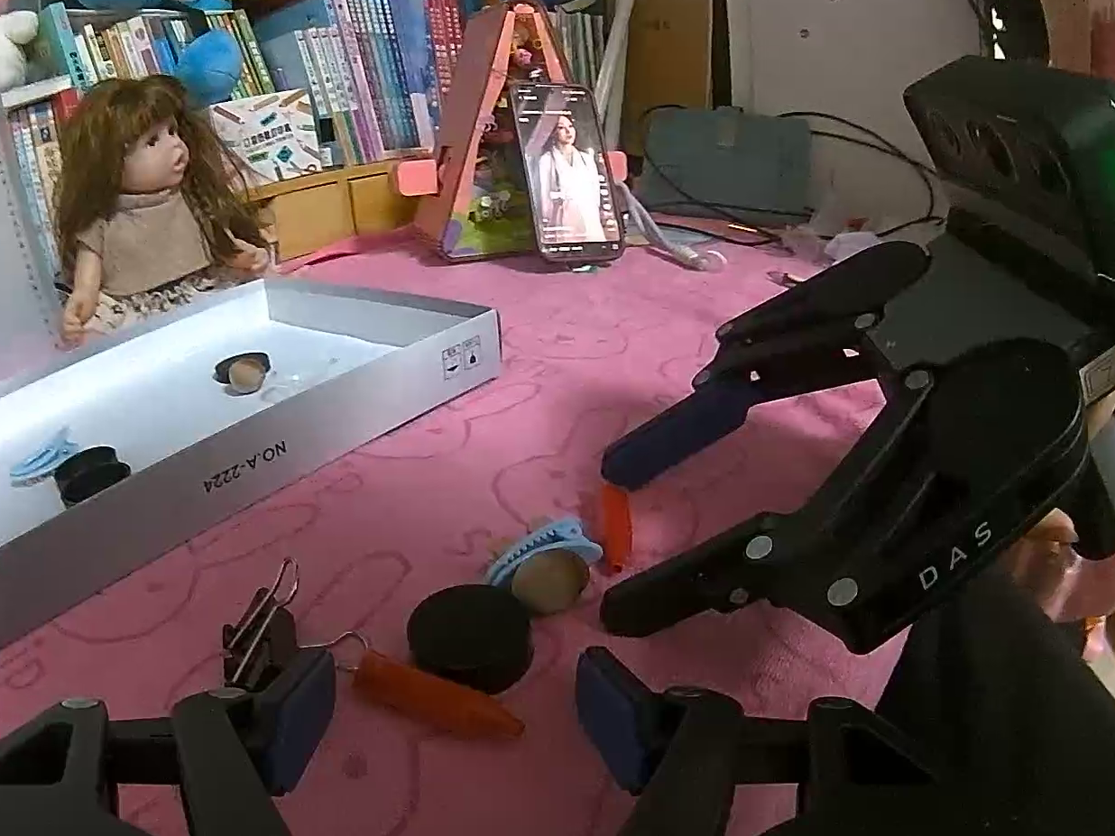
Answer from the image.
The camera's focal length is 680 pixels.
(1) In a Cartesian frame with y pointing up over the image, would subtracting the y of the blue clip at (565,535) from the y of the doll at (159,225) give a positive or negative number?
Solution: positive
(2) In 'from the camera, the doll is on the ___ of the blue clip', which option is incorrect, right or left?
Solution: right
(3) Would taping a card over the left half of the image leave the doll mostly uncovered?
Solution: no
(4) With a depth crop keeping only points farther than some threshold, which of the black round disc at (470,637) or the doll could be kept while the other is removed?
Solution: the doll
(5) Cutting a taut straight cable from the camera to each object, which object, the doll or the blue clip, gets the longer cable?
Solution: the doll
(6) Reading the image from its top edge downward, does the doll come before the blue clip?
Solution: yes
